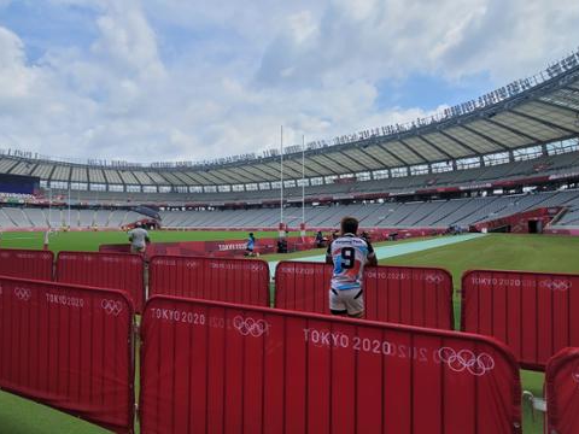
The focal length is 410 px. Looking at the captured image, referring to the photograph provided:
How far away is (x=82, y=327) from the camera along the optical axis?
4061 millimetres

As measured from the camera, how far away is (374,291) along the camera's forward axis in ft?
24.1

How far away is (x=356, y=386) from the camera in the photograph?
298 cm

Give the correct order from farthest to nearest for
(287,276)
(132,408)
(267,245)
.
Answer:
1. (267,245)
2. (287,276)
3. (132,408)

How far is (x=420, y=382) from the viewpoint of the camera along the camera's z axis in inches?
111

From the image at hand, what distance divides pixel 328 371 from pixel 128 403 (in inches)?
76.8

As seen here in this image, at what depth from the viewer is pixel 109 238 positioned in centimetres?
4518

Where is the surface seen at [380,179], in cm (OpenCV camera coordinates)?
(1724, -720, 7757)

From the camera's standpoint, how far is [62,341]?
4146 millimetres

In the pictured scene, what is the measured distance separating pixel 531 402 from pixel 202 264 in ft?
21.2

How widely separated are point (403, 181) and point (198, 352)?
72.9 m

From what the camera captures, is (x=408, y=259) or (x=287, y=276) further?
(x=408, y=259)

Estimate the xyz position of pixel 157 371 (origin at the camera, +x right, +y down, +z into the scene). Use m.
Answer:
(-1.20, 1.40, 3.67)

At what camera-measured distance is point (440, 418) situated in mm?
2755

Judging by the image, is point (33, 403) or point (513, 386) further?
point (33, 403)

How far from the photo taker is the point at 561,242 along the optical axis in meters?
26.6

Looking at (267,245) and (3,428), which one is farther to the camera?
(267,245)

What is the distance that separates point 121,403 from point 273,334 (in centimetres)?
169

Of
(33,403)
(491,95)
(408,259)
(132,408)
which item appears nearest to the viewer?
(132,408)

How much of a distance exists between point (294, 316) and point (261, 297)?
526 centimetres

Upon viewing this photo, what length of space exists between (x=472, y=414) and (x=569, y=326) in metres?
4.04

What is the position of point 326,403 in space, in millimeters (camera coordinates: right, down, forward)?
(275, 1397, 3060)

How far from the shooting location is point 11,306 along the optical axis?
15.0ft
